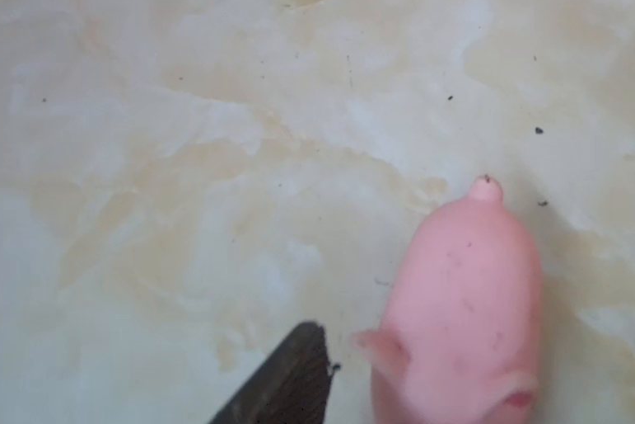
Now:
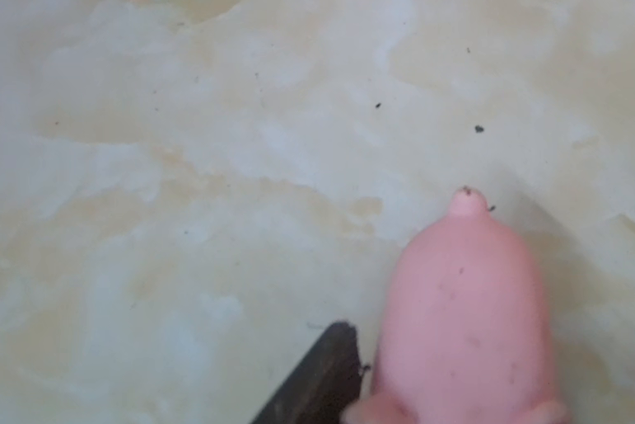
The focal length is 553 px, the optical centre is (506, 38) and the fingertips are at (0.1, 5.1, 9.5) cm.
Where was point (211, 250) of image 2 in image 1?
[299, 203]
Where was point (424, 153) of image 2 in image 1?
[487, 146]
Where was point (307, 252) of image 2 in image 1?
[379, 217]
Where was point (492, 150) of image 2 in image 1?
[549, 151]
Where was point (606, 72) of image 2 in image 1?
out of view
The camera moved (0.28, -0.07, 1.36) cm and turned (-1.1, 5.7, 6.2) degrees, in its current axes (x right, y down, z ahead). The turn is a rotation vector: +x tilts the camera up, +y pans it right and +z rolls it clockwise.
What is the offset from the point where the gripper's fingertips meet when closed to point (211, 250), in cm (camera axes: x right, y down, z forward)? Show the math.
Match in image 1: (299, 203)
Lens distortion: small
Without the rotation = (299, 203) rotated by (1.1, -5.7, -6.2) degrees = (255, 223)
Shift in x = 255 − 211 = 44 px
Pixels from centre = 255 − 506 = -251 px
Depth = (focal length × move right − pixels from centre × move ahead) ÷ shift = (553 × 0.28 − (-251) × 1.36) ÷ 44 = (154.84 − (-341.36)) ÷ 44 = 496.2 ÷ 44 = 11.3 cm
Right of the camera ≈ -6.1 cm
Down from the camera ≈ 4.0 cm
Offset = (right, down, depth) − fingertips = (-6.1, 4.0, 11.3) − (0.1, 5.1, 9.5) = (-6.2, -1.1, 1.8) cm
Is that point where the fingertips would close? no
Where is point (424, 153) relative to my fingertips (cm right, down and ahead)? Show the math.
Match in image 1: (487, 146)
Lens distortion: small
Without the rotation = (487, 146) rotated by (1.1, -5.7, -6.2) degrees = (443, 140)
Shift in x = 443 − 424 = 19 px
Pixels from centre = 443 − 506 = -63 px
Depth = (focal length × move right − pixels from centre × move ahead) ÷ shift = (553 × 0.28 − (-63) × 1.36) ÷ 19 = (154.84 − (-85.68)) ÷ 19 = 240.52 ÷ 19 = 12.7 cm
Right of the camera = (x − centre x) × depth ÷ focal length = (424 − 506) × 12.7 ÷ 553 = -1.9 cm
Down from the camera = (y − centre y) × depth ÷ focal length = (153 − 38) × 12.7 ÷ 553 = 2.6 cm
Offset = (right, down, depth) − fingertips = (-1.9, 2.6, 12.7) − (0.1, 5.1, 9.5) = (-2.0, -2.5, 3.2) cm
Is that point where the fingertips would close? no
